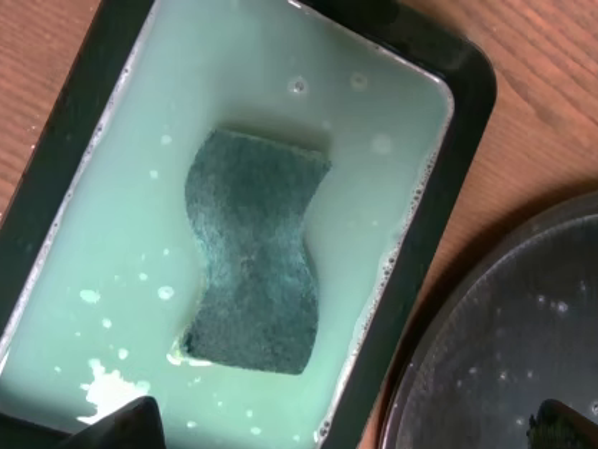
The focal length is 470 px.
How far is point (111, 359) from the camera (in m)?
0.24
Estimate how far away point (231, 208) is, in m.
0.22
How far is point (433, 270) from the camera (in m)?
0.28
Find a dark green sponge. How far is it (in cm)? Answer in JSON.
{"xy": [255, 177], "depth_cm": 22.5}
